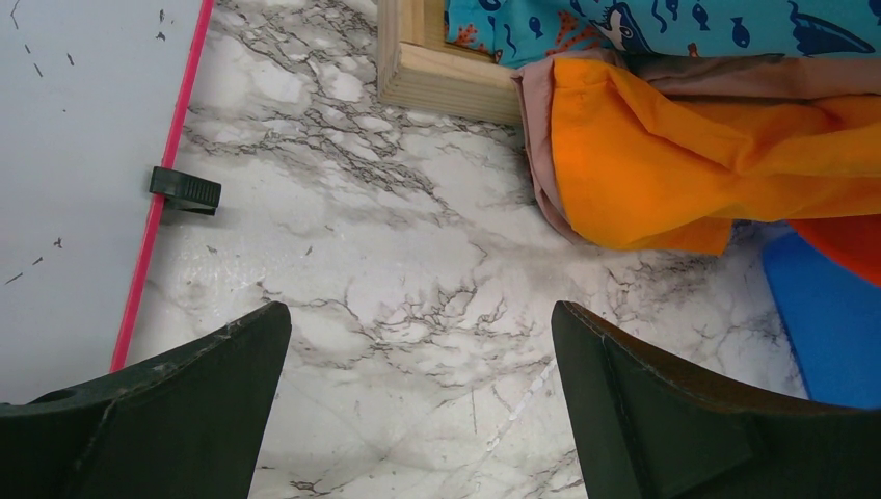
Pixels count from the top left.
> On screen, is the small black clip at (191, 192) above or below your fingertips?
above
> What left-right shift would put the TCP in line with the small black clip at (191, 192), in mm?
left: 117 mm
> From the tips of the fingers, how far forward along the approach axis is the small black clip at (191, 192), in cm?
8.5 cm
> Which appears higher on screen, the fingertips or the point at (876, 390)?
the fingertips
